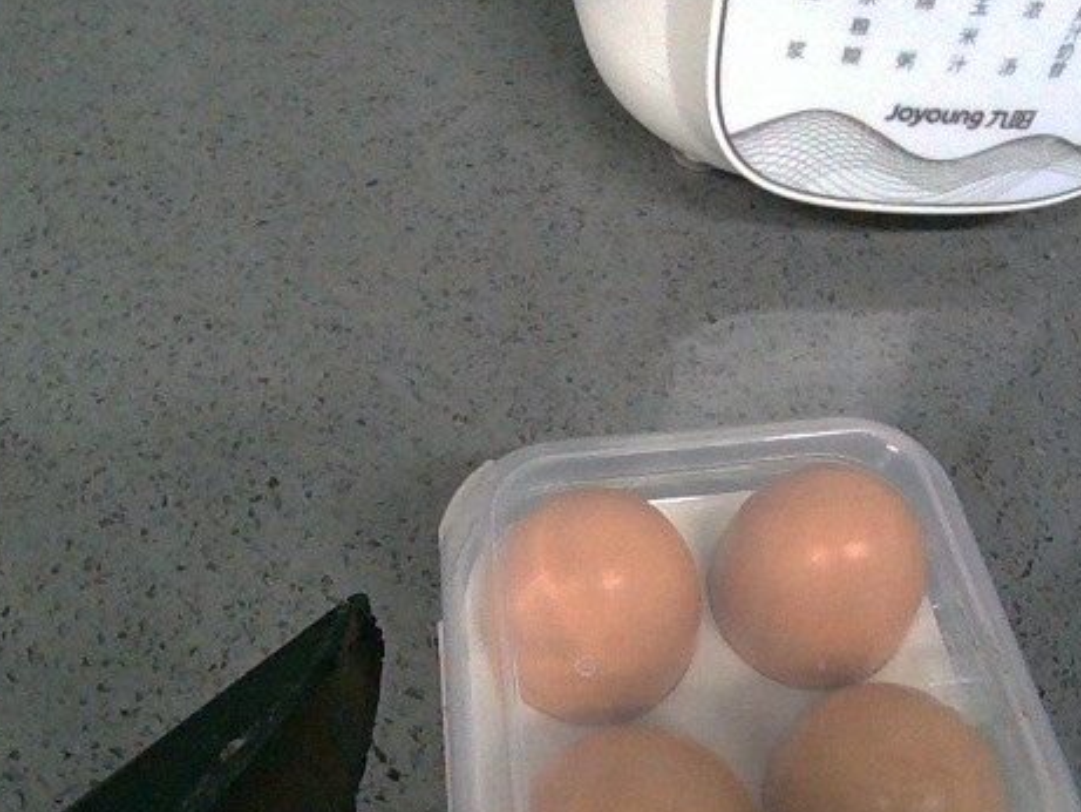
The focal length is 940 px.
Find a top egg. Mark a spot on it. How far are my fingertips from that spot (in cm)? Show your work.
Where the fingertips would meet: at (758, 634), depth ≈ 10.2 cm
Top egg: at (821, 557), depth ≈ 17.0 cm
Ahead = object depth - fingertip depth = 17.0 - 10.2 = 6.8 cm
Right of the fingertips ≈ 1.8 cm
Down from the fingertips ≈ 0.1 cm
Straight-line distance = sqrt(ahead^2 + right^2 + down^2) = sqrt(6.8^2 + 1.8^2 + 0.1^2) = 7.0 cm
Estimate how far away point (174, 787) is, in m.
0.071
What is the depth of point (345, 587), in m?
0.215
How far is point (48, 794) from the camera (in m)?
0.182
